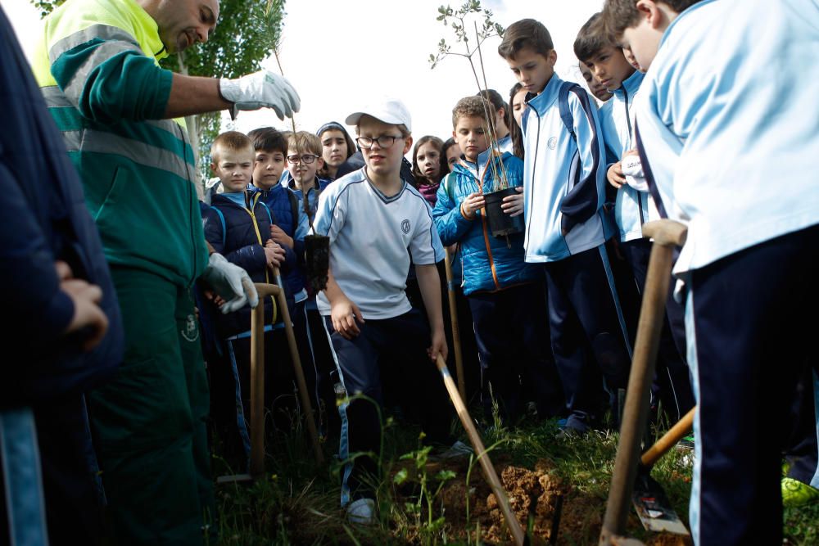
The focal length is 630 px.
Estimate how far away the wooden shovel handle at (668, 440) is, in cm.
192.9
